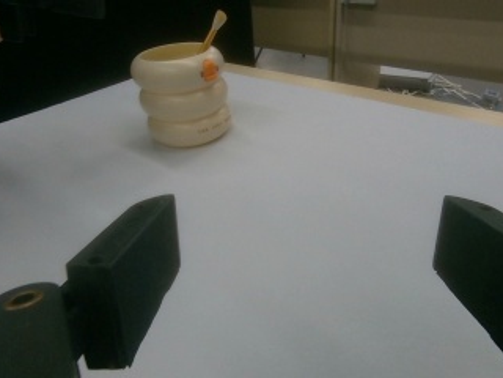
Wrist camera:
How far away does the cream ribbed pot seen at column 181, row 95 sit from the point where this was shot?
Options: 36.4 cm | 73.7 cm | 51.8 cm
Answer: 36.4 cm
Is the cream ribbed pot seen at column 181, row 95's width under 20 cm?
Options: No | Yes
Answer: Yes
